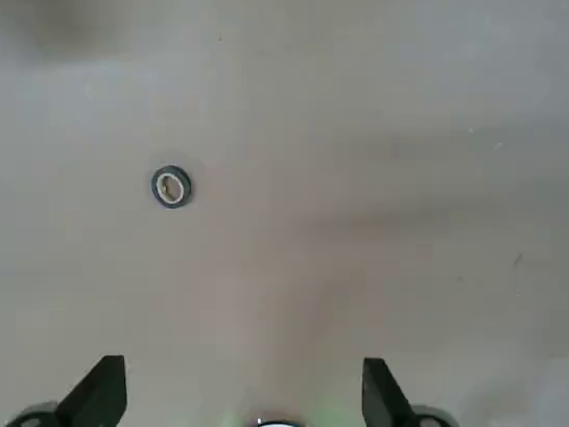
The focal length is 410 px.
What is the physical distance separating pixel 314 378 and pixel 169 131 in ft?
1.42

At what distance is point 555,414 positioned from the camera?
668mm

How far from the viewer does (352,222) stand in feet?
1.87

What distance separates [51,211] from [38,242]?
0.05 metres

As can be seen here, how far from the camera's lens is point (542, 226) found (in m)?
0.58

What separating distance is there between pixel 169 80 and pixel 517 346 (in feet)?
2.10

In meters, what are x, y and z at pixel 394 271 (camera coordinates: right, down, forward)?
(0.159, 0.085, 0.592)

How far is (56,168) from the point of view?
53.6 cm

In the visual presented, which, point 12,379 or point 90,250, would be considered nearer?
point 90,250

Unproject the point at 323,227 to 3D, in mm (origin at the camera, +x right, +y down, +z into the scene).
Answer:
(54, 19, 570)

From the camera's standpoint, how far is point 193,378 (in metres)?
0.63

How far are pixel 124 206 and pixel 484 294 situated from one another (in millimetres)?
539

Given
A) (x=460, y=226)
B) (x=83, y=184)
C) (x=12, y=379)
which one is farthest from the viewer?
(x=12, y=379)

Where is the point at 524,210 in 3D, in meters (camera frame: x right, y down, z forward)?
(0.334, -0.004, 0.575)

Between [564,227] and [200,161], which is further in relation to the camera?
[564,227]

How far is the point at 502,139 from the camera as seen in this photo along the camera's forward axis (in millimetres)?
548

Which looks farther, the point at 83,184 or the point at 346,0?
the point at 83,184

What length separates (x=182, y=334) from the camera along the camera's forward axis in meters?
0.61

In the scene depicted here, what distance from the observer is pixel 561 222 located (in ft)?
1.91

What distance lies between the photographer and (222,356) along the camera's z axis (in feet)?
2.03

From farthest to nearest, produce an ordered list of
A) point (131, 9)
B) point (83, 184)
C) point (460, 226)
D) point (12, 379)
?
point (12, 379)
point (460, 226)
point (83, 184)
point (131, 9)

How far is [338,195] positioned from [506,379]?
0.41m

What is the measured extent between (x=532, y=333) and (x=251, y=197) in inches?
18.95
